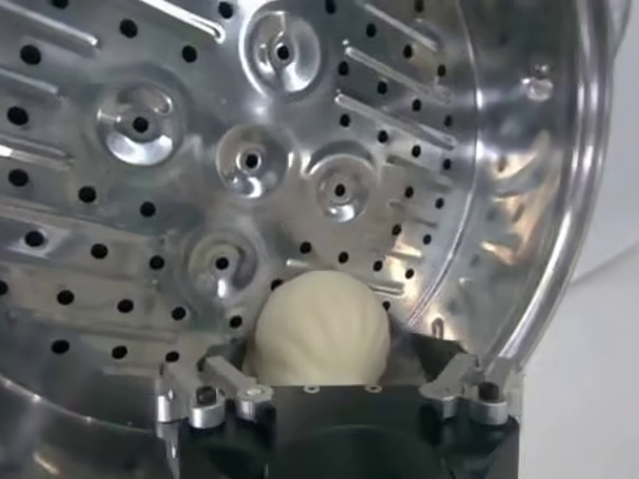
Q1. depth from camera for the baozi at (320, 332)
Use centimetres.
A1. I'd say 22.6 centimetres.

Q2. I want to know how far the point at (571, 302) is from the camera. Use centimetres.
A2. Around 55.3 centimetres.

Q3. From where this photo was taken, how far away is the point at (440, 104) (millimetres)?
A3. The point at (440, 104) sits about 245 millimetres away.

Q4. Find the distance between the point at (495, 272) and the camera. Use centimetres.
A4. Close to 24.3 centimetres.

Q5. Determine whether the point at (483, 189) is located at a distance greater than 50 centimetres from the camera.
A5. Nope

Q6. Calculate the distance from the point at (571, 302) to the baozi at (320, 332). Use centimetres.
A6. That's roughly 46.3 centimetres.

